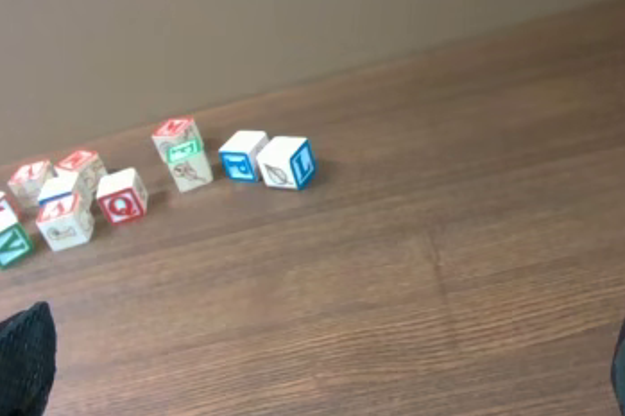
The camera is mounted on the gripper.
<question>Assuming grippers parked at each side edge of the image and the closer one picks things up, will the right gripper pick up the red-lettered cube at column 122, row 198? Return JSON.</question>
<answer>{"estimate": "no"}</answer>
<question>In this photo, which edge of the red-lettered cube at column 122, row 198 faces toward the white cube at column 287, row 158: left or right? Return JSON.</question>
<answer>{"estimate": "right"}</answer>
